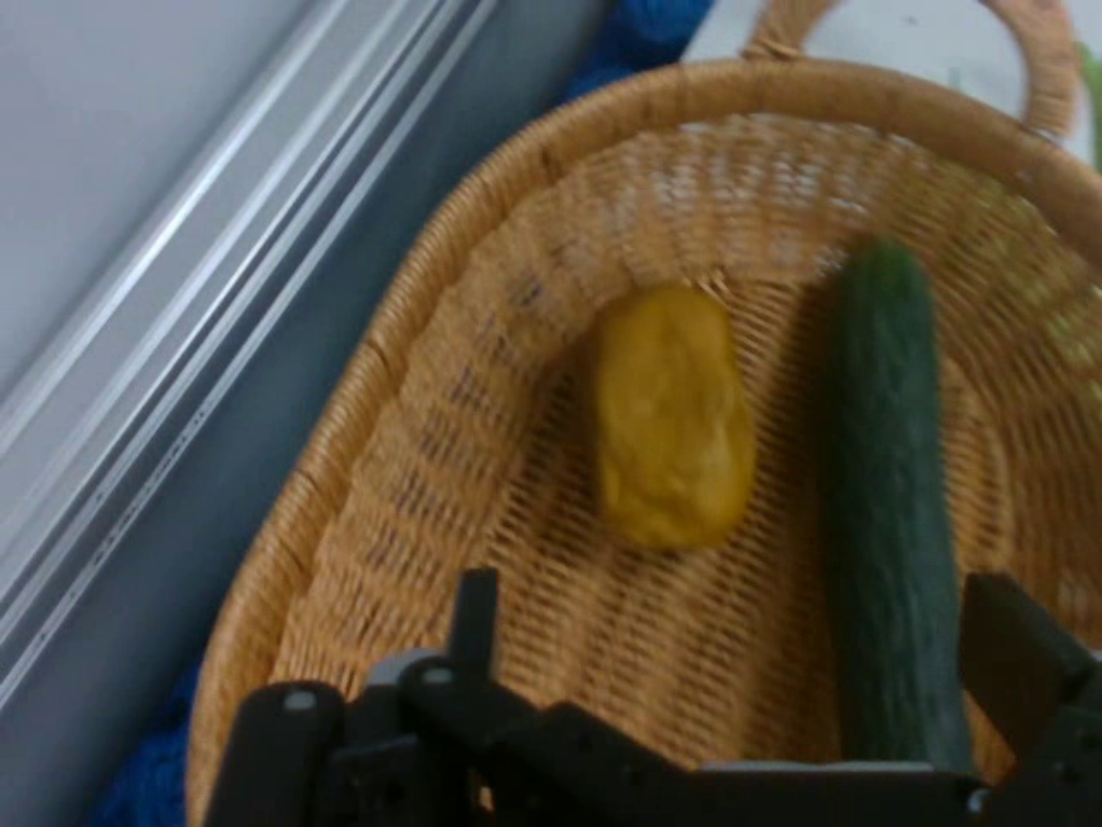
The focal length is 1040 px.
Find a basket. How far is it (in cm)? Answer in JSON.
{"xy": [517, 197], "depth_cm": 35.9}
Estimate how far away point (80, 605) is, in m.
0.472
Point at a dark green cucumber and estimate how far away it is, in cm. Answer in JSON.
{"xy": [892, 498], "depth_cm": 33.1}
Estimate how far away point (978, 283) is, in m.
0.379
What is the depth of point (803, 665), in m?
0.348
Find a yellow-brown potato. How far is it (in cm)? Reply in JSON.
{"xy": [672, 440], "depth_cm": 32.9}
